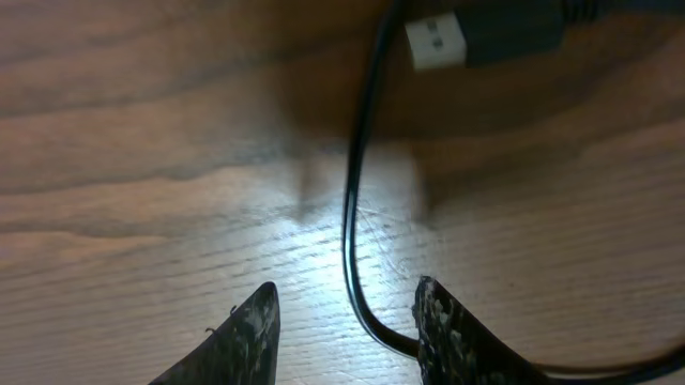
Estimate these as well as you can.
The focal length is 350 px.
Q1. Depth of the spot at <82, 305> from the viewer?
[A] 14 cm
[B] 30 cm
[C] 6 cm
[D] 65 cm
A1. A

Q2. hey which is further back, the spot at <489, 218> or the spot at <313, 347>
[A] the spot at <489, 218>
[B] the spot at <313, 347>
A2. B

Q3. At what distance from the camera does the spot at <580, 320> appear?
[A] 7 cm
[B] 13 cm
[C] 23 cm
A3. B

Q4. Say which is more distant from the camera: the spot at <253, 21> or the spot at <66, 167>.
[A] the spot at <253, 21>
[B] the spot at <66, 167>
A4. B

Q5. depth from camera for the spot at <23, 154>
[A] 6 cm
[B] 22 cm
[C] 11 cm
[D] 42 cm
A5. C

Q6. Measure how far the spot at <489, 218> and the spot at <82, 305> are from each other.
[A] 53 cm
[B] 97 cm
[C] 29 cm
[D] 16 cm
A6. D

